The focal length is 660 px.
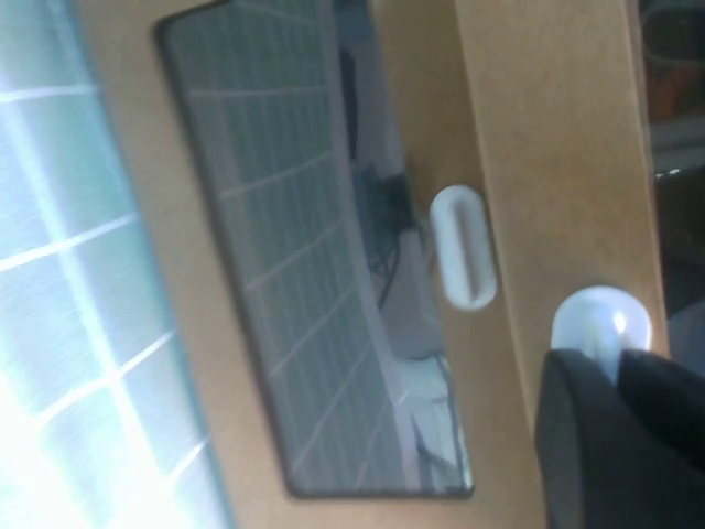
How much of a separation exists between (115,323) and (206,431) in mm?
66

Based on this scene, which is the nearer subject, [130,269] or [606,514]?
[606,514]

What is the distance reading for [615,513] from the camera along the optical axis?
67mm

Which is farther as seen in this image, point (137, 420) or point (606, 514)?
point (137, 420)

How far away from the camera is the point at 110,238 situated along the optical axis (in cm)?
24.9

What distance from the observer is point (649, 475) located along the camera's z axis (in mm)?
75

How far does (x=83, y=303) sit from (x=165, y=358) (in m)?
0.044

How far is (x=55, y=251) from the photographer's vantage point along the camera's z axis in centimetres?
23.0

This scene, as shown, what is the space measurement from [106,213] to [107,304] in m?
0.034

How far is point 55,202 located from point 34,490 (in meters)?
0.095

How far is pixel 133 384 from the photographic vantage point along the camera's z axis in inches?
9.98

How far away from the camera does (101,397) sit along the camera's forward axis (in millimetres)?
240

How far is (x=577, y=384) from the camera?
101 mm

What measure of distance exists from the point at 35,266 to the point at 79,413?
0.174 feet

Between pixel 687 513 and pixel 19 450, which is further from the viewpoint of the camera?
pixel 19 450

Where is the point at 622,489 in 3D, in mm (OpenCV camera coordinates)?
(30, 23, 71)

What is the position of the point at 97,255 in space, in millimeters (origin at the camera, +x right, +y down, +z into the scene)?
(-90, -6, 244)

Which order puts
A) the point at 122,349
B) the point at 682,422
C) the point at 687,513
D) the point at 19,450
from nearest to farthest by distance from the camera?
1. the point at 687,513
2. the point at 682,422
3. the point at 19,450
4. the point at 122,349

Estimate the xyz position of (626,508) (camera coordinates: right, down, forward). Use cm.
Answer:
(2.8, 2.4, 6.7)

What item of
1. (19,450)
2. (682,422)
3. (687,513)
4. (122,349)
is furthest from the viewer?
(122,349)

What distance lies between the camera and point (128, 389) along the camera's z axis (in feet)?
0.824

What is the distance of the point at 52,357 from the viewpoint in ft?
0.736

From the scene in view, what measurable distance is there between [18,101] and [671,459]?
219mm
